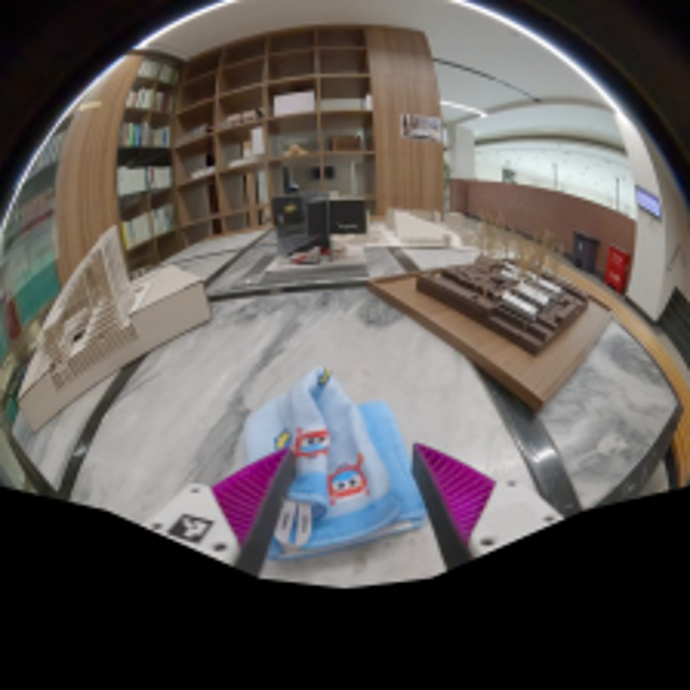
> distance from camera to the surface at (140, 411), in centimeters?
approximately 28.8 cm
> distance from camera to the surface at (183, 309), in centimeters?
approximately 45.1 cm
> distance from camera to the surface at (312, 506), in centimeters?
approximately 16.2 cm
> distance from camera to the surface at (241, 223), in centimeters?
approximately 307.6 cm
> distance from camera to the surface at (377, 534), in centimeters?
approximately 16.6 cm
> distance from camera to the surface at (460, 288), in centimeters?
approximately 49.3 cm
